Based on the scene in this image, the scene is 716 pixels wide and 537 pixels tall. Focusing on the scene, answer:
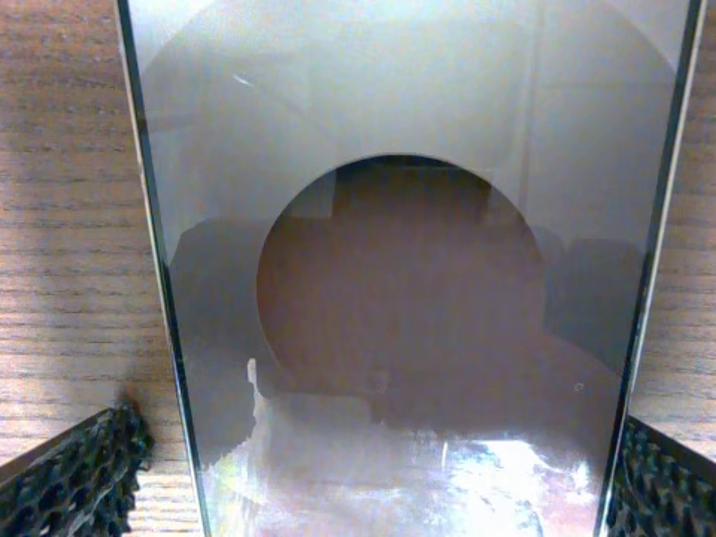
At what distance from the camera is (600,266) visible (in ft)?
0.250

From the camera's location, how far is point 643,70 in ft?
0.218

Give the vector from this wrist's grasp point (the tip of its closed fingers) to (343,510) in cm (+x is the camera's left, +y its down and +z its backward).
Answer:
(0.6, 1.3, 0.2)

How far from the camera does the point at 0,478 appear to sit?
71mm

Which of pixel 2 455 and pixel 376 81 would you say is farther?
pixel 2 455

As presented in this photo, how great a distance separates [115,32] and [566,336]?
0.087 m

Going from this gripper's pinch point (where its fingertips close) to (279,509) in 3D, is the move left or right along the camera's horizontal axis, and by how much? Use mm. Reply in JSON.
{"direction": "left", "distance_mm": 19}

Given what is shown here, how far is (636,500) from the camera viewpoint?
0.273 ft

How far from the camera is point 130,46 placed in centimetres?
7.0

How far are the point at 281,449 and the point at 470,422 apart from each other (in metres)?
0.035

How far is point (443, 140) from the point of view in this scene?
71 mm

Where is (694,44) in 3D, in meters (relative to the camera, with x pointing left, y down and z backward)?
(-0.051, -0.034, -0.071)

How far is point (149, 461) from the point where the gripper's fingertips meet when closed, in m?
0.047

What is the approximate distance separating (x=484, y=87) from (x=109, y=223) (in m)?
0.066

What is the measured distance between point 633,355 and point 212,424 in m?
0.079

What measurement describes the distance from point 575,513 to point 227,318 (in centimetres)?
7.6

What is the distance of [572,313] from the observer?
79mm

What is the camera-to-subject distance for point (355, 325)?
3.20 inches

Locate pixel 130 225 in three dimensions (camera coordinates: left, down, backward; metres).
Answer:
(0.039, -0.007, -0.086)

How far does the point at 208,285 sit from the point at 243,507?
0.154 ft

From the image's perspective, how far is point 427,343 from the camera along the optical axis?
0.082 meters

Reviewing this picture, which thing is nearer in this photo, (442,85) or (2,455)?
(442,85)

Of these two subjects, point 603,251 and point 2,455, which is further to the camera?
point 2,455

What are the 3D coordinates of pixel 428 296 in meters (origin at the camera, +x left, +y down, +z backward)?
(-0.012, 0.004, -0.079)
